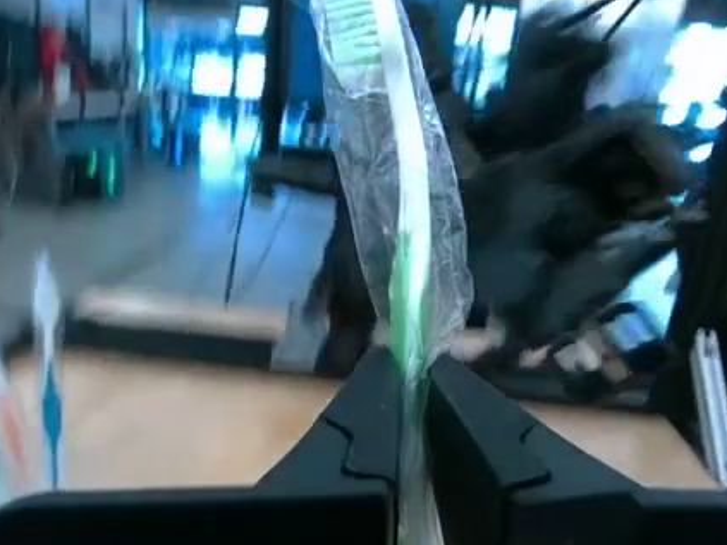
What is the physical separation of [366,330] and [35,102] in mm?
4436

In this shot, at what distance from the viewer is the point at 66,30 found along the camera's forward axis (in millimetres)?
4032

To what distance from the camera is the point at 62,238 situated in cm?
370.7

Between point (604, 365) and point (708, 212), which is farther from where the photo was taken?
point (708, 212)

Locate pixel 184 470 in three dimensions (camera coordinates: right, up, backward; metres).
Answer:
(-0.149, -0.164, -0.459)

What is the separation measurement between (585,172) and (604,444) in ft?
1.247

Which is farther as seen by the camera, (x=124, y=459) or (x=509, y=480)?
(x=124, y=459)

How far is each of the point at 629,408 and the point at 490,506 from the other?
62.4 cm

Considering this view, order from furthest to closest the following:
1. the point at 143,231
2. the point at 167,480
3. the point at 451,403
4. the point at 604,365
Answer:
the point at 143,231 > the point at 167,480 > the point at 604,365 > the point at 451,403

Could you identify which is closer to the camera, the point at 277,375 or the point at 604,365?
the point at 604,365

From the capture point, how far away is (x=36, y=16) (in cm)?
393.8

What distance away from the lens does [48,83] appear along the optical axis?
4.075 metres

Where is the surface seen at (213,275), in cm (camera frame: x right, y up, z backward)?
(-89.1, -2.1, -330.5)

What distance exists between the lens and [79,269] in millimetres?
3225

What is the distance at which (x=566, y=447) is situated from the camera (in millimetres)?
68

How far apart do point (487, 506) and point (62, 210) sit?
4889 millimetres

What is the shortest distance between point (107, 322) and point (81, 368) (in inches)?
3.65

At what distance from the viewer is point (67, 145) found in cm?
423.0

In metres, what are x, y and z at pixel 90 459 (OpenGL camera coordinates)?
(-0.229, -0.157, -0.461)

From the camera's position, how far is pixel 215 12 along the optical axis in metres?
4.282

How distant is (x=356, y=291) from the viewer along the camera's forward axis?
1.945ft

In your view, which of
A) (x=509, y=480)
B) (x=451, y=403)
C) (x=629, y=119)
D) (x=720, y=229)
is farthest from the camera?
(x=720, y=229)

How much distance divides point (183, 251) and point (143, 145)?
1342 mm
